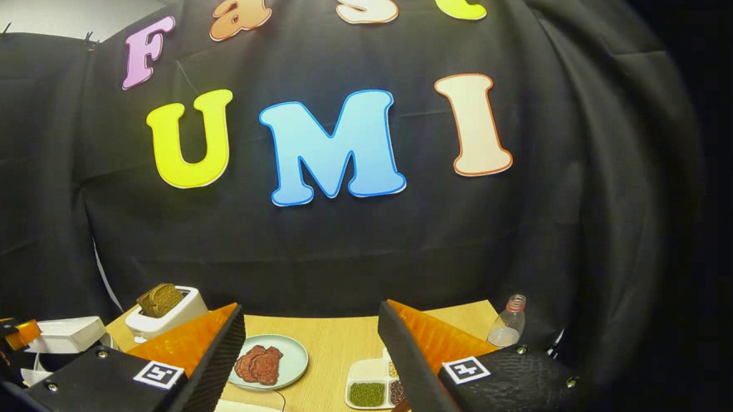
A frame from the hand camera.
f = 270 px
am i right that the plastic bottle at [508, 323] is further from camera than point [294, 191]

no

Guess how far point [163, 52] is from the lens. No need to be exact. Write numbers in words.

twenty-two inches

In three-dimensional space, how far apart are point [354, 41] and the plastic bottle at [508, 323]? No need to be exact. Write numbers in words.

thirty-two inches

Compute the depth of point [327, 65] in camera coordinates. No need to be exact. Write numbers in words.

twenty-four inches

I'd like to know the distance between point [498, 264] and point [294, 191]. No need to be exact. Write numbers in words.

twenty-four inches

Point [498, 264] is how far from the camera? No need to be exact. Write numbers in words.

twenty-seven inches

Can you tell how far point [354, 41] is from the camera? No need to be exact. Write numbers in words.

twenty-four inches

